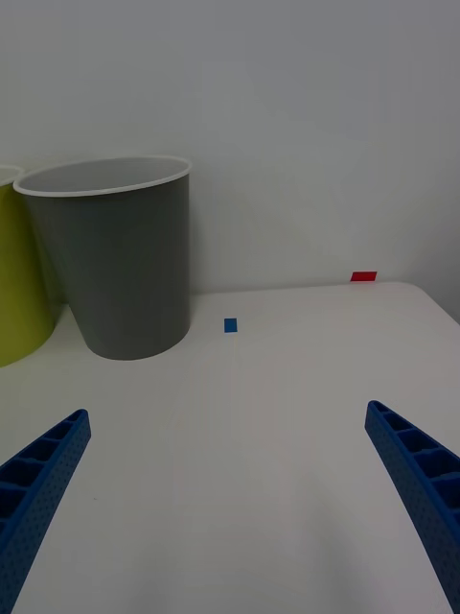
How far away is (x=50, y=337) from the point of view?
59.3 centimetres

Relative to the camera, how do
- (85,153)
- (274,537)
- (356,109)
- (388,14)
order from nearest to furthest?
(274,537)
(388,14)
(356,109)
(85,153)

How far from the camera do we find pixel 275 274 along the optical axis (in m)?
0.644

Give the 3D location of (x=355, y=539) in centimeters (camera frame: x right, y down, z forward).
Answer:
(9.9, 17.6, 28.5)

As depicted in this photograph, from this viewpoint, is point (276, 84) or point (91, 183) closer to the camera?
point (276, 84)

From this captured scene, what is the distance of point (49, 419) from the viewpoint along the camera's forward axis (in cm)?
44.1

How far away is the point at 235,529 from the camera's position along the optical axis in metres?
0.306

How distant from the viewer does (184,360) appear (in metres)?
0.508

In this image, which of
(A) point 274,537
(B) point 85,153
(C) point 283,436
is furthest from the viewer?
(B) point 85,153

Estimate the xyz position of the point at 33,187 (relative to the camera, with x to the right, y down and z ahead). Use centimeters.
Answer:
(-24.7, -15.7, 47.8)

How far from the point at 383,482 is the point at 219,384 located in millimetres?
206

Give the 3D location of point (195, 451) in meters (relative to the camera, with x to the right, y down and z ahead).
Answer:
(-0.030, 0.142, 0.379)

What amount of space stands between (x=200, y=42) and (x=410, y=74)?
0.265 meters

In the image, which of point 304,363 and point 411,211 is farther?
point 411,211

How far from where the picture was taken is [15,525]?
0.334ft

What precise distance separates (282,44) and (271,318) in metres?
0.358

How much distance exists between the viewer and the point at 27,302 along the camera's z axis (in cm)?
53.8

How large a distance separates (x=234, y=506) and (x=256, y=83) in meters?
0.492

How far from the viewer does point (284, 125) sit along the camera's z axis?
51.2 centimetres

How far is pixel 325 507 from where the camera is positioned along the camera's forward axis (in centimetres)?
30.9

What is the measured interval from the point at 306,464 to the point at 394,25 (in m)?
0.500

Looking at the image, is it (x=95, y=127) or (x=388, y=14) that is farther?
(x=95, y=127)

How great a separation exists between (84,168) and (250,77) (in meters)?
0.261
